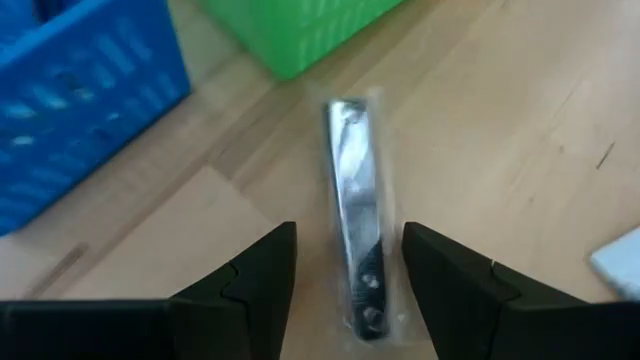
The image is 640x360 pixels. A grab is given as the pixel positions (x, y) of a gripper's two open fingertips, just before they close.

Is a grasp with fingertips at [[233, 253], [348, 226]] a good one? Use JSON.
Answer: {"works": false, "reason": "slips"}

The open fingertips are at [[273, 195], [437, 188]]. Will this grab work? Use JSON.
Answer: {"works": true}

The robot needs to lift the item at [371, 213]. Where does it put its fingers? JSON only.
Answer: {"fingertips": [[314, 188], [393, 177]]}

